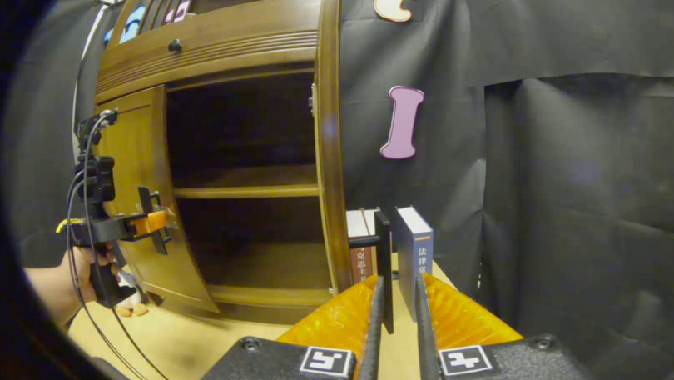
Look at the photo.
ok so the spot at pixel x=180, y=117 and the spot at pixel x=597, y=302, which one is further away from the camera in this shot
I think the spot at pixel x=180, y=117.
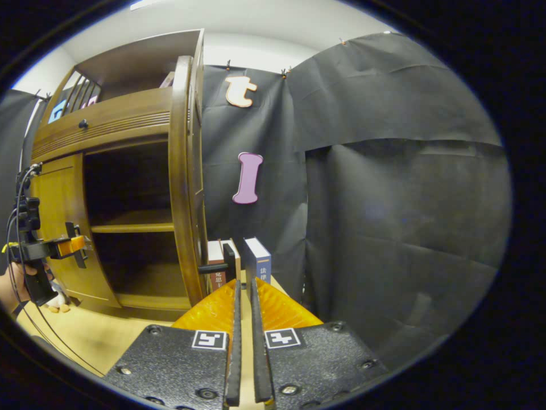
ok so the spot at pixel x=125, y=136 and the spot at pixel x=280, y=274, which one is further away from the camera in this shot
I think the spot at pixel x=280, y=274.
